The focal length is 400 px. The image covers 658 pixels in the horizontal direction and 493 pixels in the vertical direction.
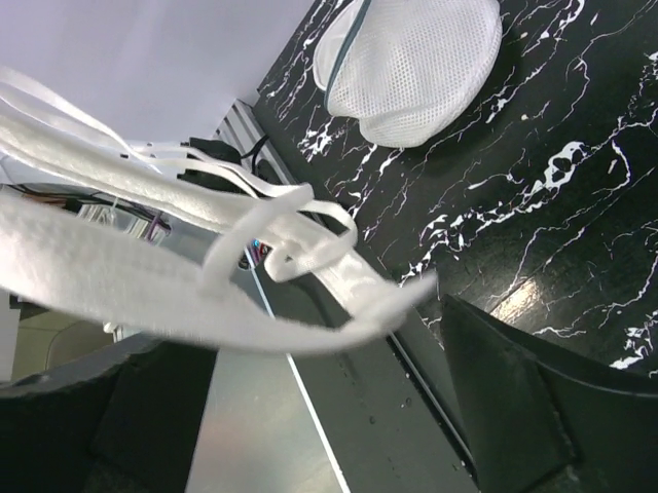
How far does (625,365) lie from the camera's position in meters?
0.270

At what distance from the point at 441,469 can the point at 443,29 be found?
0.398 metres

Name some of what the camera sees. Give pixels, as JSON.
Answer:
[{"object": "straps", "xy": [207, 205]}]

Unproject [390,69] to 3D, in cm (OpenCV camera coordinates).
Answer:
(5.5, -17.4, 38.5)

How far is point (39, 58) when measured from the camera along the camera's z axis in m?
0.612

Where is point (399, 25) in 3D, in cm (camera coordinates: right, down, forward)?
(6.4, -21.8, 38.5)

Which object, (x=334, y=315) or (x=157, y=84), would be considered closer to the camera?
(x=334, y=315)

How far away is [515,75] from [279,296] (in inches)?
14.52

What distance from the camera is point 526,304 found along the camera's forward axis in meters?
0.324

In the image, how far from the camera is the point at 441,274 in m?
0.384

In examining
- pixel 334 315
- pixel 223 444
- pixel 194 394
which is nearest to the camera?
pixel 194 394

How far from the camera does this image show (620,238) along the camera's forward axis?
291 mm

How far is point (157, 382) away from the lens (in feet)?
0.315

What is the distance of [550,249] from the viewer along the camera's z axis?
32.2cm

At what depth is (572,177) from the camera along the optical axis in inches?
12.77

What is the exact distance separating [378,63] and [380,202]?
0.147 meters

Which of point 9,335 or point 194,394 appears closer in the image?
point 194,394

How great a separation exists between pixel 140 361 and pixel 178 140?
2.592ft
